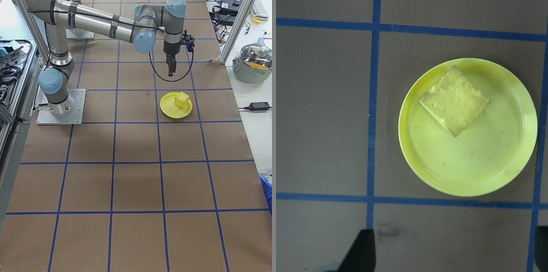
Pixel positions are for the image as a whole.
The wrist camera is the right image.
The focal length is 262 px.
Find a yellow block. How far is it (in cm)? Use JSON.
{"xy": [454, 100], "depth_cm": 33.2}
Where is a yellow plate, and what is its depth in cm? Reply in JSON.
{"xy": [488, 156], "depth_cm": 36.2}
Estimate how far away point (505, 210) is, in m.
0.38
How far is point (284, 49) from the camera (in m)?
0.34
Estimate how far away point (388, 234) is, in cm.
37.3
